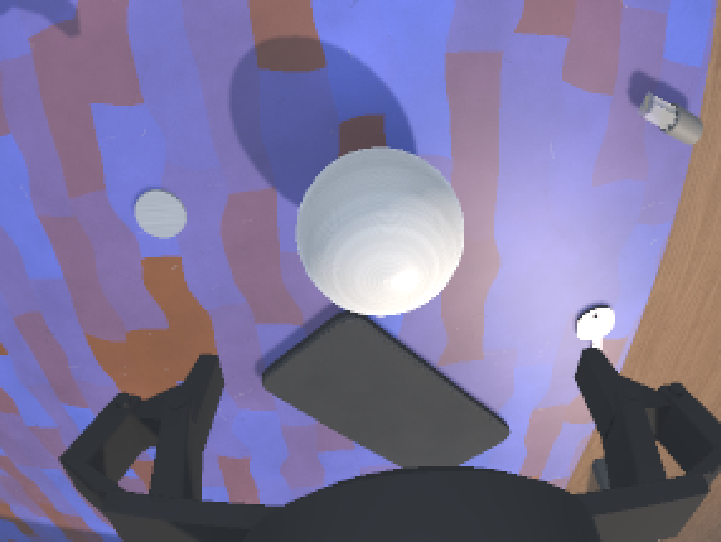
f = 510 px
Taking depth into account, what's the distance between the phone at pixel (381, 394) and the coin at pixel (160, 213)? About 0.160 metres.
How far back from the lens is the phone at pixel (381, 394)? About 0.290 metres.
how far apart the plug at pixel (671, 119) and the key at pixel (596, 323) About 0.128 metres.
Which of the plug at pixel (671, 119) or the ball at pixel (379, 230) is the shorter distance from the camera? The ball.
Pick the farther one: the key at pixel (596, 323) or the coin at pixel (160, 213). The key.
